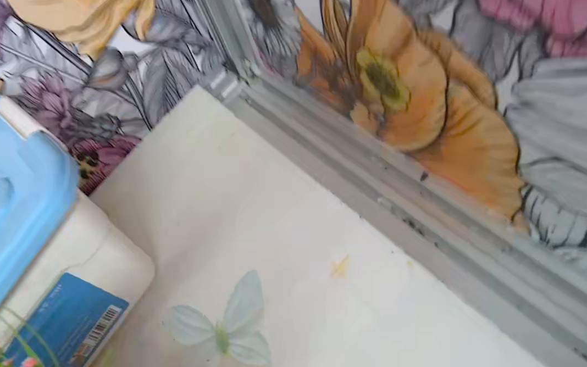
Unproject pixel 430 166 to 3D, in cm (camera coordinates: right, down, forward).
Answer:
(12.1, -1.0, 40.4)

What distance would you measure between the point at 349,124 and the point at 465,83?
167mm

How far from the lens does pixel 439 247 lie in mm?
359

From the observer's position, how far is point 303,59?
1.515ft

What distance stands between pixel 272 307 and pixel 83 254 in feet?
0.586

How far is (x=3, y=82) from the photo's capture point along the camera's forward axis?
37.6 cm

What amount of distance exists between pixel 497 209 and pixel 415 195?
0.062 m

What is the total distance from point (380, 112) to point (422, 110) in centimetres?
5.3

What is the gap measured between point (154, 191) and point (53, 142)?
19.7 cm

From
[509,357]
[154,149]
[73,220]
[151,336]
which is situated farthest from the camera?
[154,149]

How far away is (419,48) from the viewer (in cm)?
32.0

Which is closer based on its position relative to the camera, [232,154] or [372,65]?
[372,65]

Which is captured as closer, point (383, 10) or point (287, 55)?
point (383, 10)

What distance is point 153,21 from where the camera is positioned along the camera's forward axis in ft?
1.564

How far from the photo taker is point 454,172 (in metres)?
0.386

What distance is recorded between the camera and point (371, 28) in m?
0.343

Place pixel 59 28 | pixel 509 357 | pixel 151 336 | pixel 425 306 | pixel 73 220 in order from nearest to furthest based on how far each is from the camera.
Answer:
pixel 73 220 < pixel 509 357 < pixel 425 306 < pixel 151 336 < pixel 59 28

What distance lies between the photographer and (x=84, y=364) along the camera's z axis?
331 mm

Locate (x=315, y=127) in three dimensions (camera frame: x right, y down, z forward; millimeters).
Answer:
(19, -57, 464)

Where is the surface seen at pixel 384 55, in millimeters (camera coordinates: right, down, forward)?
(66, -92, 353)

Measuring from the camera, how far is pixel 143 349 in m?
0.343

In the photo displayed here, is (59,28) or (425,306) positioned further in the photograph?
(59,28)

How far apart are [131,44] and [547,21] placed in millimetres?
409
